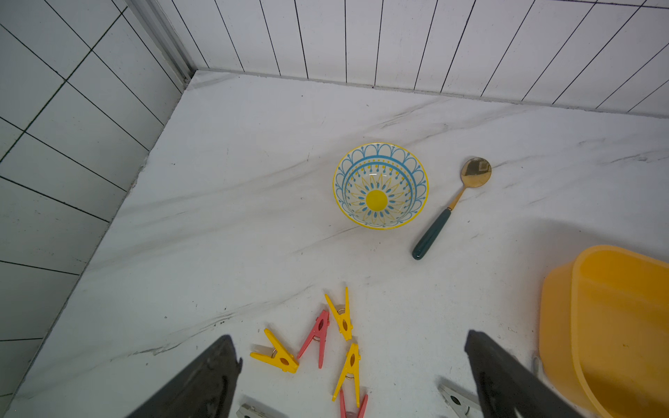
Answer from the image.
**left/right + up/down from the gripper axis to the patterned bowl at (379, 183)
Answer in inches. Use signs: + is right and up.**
[+2.1, -1.4]

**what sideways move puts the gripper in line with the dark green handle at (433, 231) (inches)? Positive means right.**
+4.8

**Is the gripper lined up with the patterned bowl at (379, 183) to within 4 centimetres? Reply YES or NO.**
NO.

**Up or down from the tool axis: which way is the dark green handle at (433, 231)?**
down

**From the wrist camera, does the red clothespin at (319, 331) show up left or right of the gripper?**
left

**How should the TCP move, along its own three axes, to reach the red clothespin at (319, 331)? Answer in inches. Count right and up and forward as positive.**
[-1.1, -6.0, +4.7]

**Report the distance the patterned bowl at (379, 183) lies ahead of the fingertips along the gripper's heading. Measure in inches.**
10.3

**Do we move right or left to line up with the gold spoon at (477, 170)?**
right

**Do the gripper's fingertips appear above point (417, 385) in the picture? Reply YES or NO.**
YES.

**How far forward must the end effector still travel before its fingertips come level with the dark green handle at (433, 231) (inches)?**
8.1

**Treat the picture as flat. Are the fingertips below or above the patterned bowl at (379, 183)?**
Below.

